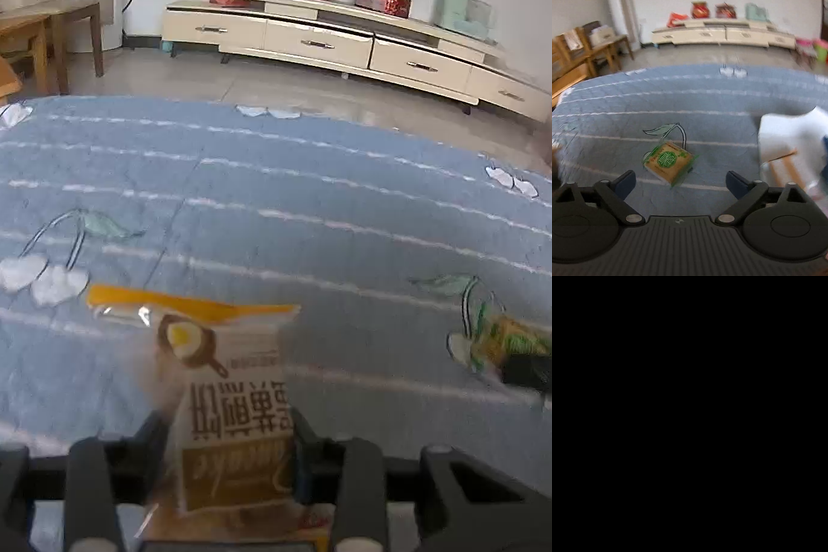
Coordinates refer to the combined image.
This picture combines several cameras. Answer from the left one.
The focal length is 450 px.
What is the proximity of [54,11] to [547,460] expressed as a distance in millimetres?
1972

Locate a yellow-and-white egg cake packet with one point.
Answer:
(225, 397)

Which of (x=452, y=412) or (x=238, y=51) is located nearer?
(x=452, y=412)

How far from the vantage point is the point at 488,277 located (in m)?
0.297

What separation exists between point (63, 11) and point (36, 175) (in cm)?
166.9

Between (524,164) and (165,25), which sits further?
(165,25)

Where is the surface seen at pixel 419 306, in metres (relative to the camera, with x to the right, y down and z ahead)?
(0.086, 0.017, 0.261)

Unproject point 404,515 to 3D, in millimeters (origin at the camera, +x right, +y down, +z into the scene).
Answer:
(52, 91, 153)

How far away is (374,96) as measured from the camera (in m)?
2.213

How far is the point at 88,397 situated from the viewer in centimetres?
18.2

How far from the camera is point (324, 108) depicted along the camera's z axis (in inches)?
76.69

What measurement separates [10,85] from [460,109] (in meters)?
2.370

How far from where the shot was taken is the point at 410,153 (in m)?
0.426

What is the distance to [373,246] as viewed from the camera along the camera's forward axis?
30.0 centimetres

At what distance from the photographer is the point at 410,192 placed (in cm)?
36.5

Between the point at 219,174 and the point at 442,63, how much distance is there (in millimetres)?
2299

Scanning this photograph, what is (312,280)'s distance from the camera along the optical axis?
0.263 m

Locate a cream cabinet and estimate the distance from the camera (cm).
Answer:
(351, 47), 214.8 cm

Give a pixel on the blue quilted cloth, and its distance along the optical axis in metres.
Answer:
(230,204), 0.312 metres

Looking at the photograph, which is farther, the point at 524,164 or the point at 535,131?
the point at 535,131
